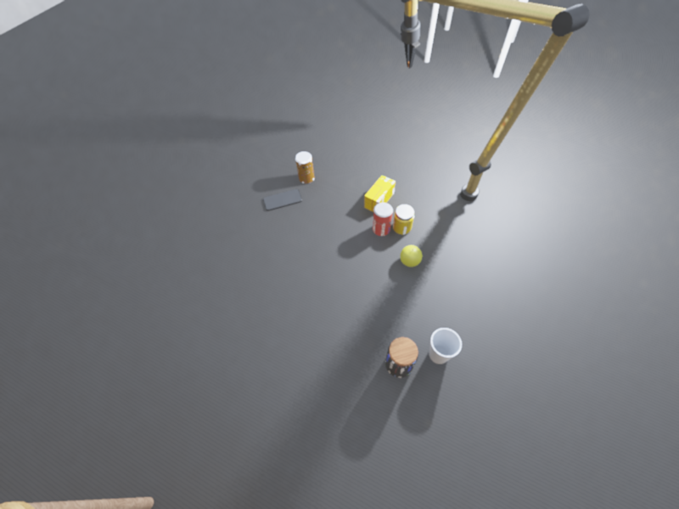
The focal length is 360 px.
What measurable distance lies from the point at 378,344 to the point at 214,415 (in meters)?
0.528

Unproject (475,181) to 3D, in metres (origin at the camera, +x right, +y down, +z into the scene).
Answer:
(0.517, -0.275, 1.365)

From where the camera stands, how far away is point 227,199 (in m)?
1.495

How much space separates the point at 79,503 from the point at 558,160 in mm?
1888

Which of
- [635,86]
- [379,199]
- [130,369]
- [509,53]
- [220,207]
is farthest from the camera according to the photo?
[509,53]

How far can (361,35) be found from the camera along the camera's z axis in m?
2.178

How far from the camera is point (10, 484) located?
3.173ft

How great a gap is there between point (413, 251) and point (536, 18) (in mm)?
708

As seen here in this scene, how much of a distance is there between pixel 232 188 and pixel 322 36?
1.281m

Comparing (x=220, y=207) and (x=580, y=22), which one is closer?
(x=580, y=22)

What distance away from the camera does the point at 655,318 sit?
115.0 centimetres

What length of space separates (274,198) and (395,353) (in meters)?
0.817

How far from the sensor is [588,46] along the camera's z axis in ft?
6.622

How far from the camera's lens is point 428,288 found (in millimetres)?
1237

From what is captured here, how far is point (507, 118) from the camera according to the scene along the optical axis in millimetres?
1098

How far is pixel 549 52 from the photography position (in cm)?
90.1

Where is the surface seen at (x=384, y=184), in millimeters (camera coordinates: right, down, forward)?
(175, -275, 1412)

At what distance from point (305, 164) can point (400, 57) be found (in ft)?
3.519

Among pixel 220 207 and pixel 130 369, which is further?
pixel 220 207

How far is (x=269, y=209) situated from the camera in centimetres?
144.8

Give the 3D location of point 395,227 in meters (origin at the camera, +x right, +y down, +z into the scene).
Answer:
(0.211, -0.100, 1.345)

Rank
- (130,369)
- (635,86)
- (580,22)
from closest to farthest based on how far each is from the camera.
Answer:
(580,22)
(130,369)
(635,86)
